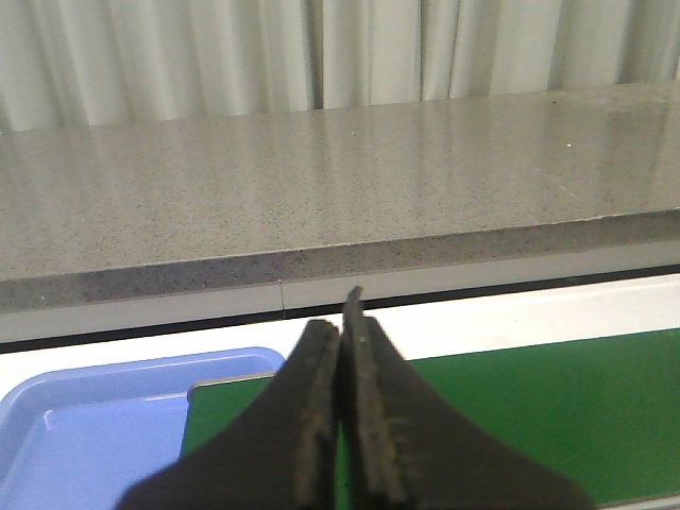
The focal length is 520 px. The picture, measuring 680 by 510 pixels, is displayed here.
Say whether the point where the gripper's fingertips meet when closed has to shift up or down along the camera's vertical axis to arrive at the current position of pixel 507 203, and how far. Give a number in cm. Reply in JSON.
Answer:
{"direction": "up", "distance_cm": 7.1}

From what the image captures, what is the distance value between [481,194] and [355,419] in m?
0.63

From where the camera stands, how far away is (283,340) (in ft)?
1.90

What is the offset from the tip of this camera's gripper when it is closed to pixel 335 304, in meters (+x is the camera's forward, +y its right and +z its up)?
(0.504, -0.006, -0.051)

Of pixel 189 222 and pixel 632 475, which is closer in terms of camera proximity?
pixel 632 475

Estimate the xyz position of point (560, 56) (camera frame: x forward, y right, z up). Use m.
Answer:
(1.193, 0.496, 0.399)

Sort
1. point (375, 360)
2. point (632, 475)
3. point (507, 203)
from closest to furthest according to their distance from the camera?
1. point (375, 360)
2. point (632, 475)
3. point (507, 203)

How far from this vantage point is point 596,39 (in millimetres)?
1178

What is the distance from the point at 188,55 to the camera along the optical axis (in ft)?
3.46

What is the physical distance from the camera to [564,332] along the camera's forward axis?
1.904 feet

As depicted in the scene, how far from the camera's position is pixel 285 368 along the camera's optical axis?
0.09 m

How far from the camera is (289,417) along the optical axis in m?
0.07

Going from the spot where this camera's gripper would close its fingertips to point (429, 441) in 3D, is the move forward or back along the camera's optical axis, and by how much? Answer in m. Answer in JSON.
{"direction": "back", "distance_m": 0.052}

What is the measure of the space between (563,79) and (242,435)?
4.365 ft

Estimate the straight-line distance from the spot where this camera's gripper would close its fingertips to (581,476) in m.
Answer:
0.30

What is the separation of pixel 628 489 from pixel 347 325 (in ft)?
1.05

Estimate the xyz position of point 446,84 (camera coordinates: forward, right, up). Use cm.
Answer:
(114.8, 23.2, 32.6)

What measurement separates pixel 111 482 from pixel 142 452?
0.03 m

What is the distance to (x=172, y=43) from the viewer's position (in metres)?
1.02

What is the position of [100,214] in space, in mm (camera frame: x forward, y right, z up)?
(674, -307, 25)

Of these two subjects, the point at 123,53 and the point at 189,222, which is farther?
the point at 123,53

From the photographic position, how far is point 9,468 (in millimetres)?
438

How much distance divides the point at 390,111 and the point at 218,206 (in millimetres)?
533

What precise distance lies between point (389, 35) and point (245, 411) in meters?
1.09

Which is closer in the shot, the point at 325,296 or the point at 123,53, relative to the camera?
the point at 325,296

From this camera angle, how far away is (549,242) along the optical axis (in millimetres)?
617

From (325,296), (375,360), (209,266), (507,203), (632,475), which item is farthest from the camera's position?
(507,203)
